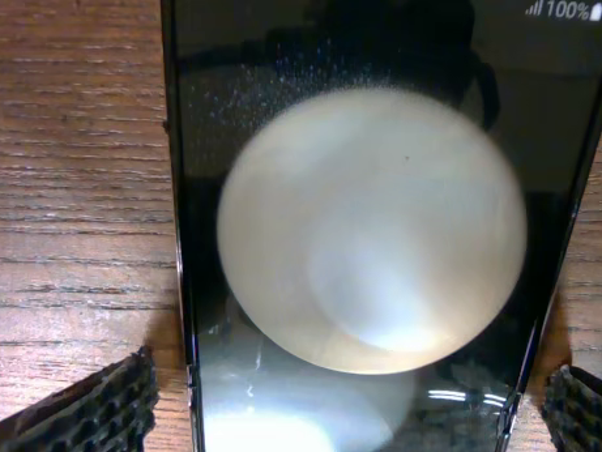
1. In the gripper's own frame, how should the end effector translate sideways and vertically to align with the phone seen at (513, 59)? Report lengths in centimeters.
The gripper should go 2.7 cm right and 6.8 cm up.
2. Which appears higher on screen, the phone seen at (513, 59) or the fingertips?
In the photo, the phone seen at (513, 59) appears higher than the fingertips.
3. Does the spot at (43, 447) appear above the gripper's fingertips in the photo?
No.
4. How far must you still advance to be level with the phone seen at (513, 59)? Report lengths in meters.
0.007 m forward.
